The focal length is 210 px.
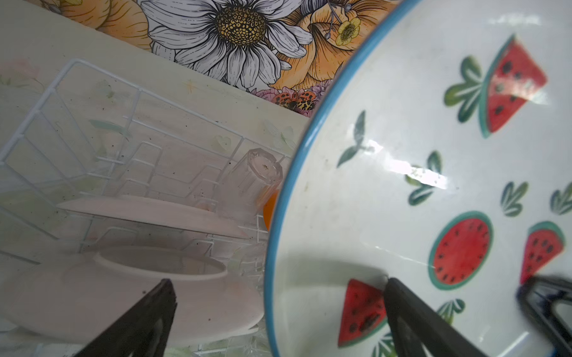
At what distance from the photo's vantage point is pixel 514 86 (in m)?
0.085

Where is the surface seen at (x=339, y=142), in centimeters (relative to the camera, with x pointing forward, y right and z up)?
(6.4, 1.6, 1.0)

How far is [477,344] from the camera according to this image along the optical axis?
13.1cm

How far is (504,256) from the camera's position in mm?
118

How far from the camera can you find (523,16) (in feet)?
0.235

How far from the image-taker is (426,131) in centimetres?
7.8

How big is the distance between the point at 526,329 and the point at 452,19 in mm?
179

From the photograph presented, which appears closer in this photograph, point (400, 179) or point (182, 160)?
point (400, 179)

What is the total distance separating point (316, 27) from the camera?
0.482 m

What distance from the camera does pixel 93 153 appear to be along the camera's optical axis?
0.291m

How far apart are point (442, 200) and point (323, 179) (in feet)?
0.203

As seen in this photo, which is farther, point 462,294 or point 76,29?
point 76,29

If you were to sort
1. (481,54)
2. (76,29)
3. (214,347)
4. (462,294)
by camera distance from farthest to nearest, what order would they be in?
(76,29) > (214,347) > (462,294) > (481,54)

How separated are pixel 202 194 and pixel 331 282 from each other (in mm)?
329

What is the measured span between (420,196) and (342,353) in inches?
2.80

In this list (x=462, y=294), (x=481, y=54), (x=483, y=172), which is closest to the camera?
(x=481, y=54)

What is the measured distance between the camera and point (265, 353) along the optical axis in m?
0.330

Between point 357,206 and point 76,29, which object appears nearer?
point 357,206

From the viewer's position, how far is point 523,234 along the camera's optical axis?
11.7 centimetres

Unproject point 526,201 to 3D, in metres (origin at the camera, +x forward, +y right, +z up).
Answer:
(0.110, 0.119, -0.011)

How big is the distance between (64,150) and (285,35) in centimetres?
44.9

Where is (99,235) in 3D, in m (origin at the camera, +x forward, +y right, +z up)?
(0.261, -0.231, -0.066)

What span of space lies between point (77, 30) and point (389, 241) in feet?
1.761
